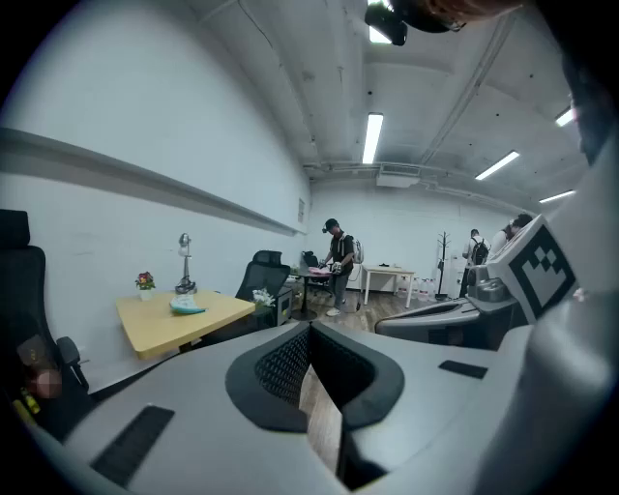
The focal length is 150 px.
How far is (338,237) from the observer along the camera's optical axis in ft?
7.56

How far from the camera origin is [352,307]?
2.62 meters

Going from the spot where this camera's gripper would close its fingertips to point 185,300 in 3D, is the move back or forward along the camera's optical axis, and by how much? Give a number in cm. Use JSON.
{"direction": "forward", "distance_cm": 46.1}

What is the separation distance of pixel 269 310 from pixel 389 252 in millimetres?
3556

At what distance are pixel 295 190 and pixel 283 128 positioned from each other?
1271 mm

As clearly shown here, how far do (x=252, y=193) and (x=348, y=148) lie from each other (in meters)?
2.45

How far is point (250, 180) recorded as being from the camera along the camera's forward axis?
1602mm

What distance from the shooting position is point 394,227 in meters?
3.56

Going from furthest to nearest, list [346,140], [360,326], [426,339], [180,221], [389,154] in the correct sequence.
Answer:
[389,154] → [346,140] → [360,326] → [180,221] → [426,339]

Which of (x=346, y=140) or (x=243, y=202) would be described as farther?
(x=346, y=140)

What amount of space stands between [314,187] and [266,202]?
2.57 m

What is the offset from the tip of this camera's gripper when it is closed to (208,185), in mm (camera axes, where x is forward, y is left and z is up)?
(948, 871, 600)

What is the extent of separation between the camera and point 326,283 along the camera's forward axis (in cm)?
357.8

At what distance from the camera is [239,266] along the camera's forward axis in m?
1.74

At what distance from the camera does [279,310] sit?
1692 mm

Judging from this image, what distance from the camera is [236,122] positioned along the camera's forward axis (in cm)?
120.4

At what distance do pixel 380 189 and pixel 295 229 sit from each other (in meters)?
2.64

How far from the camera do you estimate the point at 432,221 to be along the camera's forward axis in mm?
3264

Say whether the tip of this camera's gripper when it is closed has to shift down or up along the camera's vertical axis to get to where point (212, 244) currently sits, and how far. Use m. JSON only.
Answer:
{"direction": "up", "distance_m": 0.098}

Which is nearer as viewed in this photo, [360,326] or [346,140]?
[360,326]

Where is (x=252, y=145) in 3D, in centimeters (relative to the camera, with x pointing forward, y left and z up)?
(154.5, 69.8, 129.4)

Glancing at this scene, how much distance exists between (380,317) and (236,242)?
2.49 metres

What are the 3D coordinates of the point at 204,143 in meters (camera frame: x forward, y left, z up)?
(0.925, 0.884, 0.894)

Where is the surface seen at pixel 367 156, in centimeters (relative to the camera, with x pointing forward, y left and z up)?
(237.2, -109.5, 173.9)

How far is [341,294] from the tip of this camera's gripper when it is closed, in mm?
2490

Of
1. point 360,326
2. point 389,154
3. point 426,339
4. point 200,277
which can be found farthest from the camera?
point 389,154

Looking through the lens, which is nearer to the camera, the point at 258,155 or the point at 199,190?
the point at 199,190
